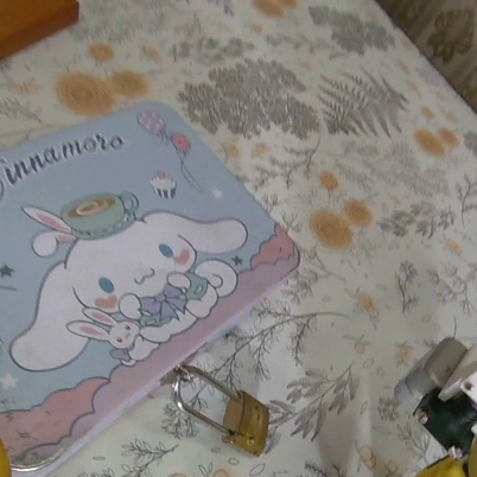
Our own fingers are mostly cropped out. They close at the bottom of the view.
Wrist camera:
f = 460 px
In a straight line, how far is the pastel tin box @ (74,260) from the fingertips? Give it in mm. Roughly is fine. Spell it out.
One hundred thirty-five millimetres
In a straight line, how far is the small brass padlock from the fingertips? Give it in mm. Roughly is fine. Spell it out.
One hundred sixty-one millimetres
